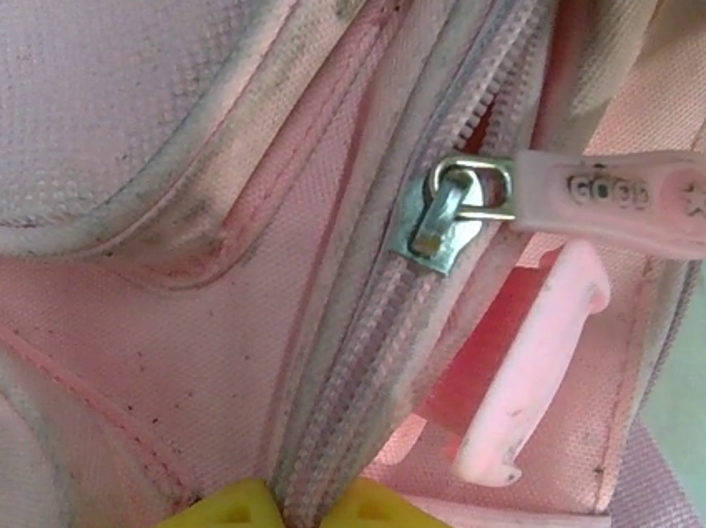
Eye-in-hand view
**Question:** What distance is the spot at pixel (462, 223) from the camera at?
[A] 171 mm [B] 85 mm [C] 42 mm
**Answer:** [B] 85 mm

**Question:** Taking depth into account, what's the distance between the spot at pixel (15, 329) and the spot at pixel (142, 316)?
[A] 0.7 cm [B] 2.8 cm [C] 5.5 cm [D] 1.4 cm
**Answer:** [B] 2.8 cm

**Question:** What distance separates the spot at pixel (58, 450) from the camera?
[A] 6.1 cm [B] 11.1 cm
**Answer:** [B] 11.1 cm

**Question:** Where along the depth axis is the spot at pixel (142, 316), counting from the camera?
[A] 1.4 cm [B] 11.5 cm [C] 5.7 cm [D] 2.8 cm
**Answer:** [B] 11.5 cm

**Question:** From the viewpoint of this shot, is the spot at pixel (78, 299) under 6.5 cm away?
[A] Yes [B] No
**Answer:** [B] No

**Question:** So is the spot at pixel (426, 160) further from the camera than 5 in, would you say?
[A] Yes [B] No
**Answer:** [B] No

